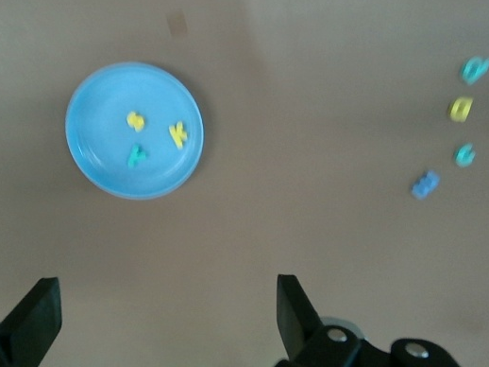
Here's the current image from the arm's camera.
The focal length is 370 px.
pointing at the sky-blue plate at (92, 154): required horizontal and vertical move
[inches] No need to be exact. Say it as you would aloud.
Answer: Left six inches / up zero inches.
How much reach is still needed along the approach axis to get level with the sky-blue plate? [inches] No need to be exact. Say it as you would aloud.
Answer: Fifteen inches.
